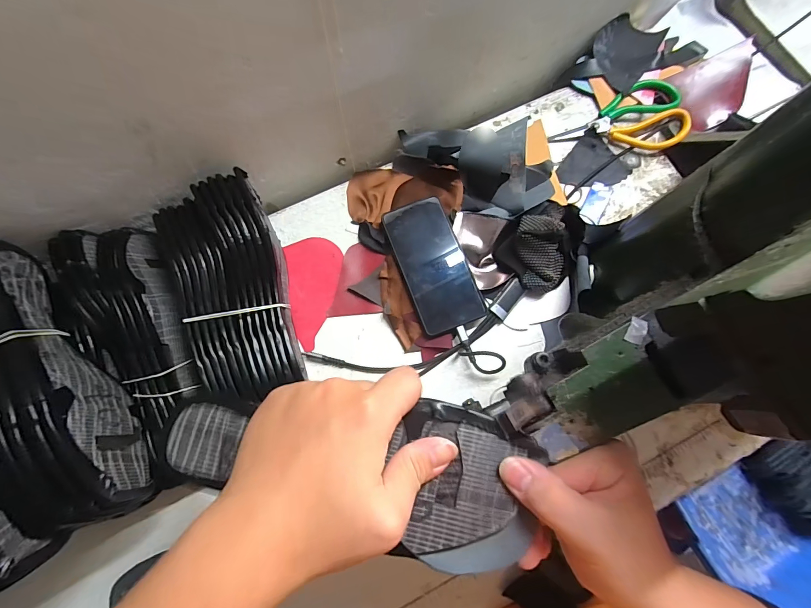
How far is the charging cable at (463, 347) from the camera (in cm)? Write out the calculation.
Edges: (312, 362), (524, 288)
Physical size across the view ≈ 25.8 cm
Size in pixels = sqrt((524 - 312)^2 + (362 - 288)^2) = 225 px
Focal length ≈ 360 px
Distance from the camera = focal length * physical size / size in pixels = 360 * 25.8 / 225 = 41.3 cm
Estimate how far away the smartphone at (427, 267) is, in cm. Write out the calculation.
Edges: (406, 205), (458, 327)
Physical size across the view ≈ 15.9 cm
Size in pixels = sqrt((458 - 406)^2 + (327 - 205)^2) = 133 px
Distance from the camera = focal length * physical size / size in pixels = 360 * 15.9 / 133 = 43.0 cm
